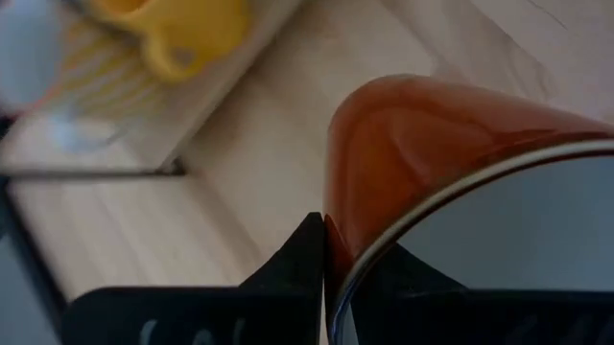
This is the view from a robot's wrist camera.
Operator: Range to the surface at x=106, y=56?
Robot: 0.236 meters
Operator: Depth estimate for the surface at x=271, y=46, please.
Robot: 0.330 meters
Operator: How far into the scene is the surface at x=97, y=271, counting from the camera?
Robot: 0.398 meters
Operator: Does the surface at x=273, y=110 lie beyond 0.7 meters of the camera?
Robot: no
Operator: How far is the surface at x=232, y=193 from me, looking through this camera?
Robot: 0.338 meters
